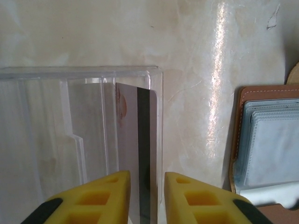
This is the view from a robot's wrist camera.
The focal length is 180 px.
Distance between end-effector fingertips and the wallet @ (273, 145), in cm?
10.4 centimeters.
